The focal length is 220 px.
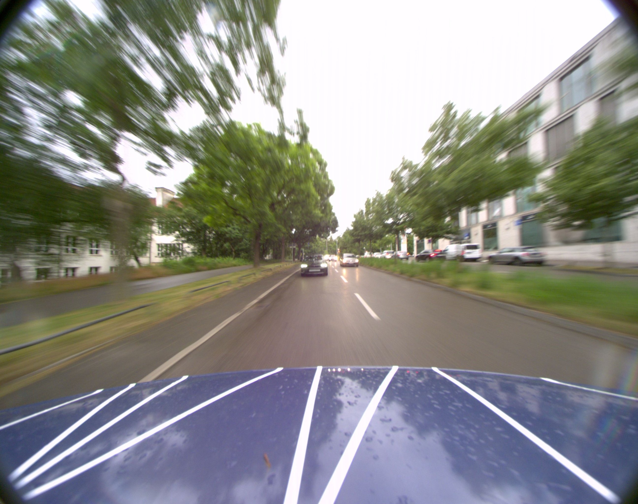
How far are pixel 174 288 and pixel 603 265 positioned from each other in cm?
2492

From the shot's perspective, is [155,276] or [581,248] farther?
[581,248]

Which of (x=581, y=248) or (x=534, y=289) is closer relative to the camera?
(x=534, y=289)

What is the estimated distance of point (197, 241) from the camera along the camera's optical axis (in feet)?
101

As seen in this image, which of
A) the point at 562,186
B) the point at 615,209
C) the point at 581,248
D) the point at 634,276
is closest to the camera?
the point at 634,276

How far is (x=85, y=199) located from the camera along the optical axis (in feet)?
28.1

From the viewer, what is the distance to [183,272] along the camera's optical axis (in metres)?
15.0

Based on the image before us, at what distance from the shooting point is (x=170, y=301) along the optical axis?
6.78 metres

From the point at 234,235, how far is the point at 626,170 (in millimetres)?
30701

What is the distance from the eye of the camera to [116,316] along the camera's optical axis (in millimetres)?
5201

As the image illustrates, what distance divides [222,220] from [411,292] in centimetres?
1867

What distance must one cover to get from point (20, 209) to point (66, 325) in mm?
6458

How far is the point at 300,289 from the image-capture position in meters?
10.3

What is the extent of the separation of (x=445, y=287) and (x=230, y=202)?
14243mm

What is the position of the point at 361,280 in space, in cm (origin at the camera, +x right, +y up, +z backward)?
(227, -143, -1218)

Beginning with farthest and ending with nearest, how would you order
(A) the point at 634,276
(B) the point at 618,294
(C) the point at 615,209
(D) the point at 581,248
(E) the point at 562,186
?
(D) the point at 581,248 → (E) the point at 562,186 → (C) the point at 615,209 → (A) the point at 634,276 → (B) the point at 618,294

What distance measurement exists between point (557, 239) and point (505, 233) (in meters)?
5.99

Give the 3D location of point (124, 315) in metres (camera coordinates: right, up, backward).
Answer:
(-4.61, -1.43, -5.28)

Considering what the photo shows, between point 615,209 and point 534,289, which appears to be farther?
point 615,209

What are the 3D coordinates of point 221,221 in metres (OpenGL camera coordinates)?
(-9.39, 3.10, -21.30)

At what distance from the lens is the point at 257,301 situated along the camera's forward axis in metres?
7.74

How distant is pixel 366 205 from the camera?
26.2 metres

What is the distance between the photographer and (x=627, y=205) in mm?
11574
